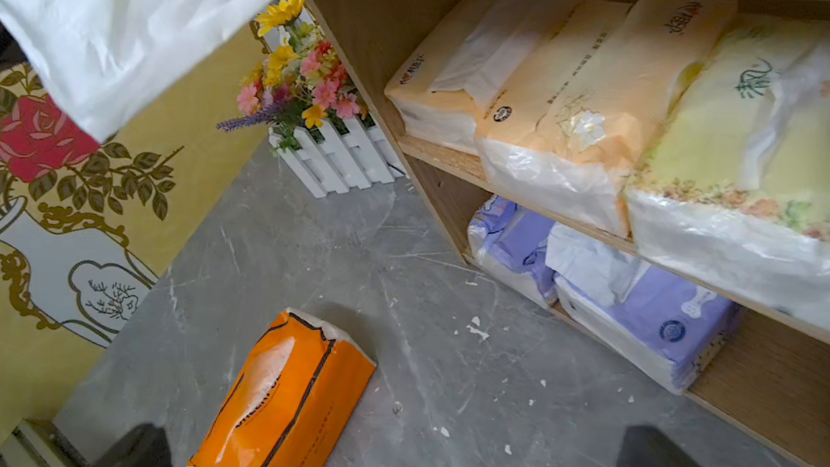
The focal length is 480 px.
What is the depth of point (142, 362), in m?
0.609
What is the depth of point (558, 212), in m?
0.273
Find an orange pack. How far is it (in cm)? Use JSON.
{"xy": [258, 460], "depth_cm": 37.4}
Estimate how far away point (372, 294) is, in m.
0.521
